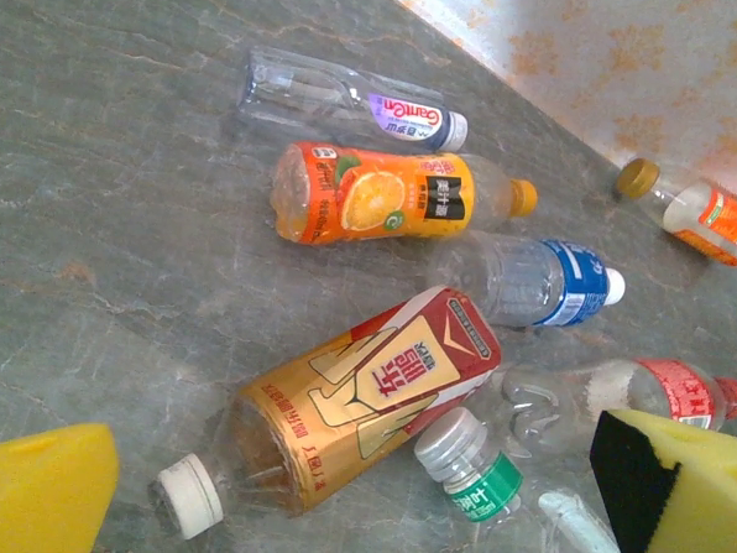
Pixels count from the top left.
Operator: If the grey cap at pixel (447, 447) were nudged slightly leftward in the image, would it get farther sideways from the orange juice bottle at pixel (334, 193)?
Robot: No.
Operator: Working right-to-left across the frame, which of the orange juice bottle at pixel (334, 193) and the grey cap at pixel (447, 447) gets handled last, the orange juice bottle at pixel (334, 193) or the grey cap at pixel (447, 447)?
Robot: The orange juice bottle.
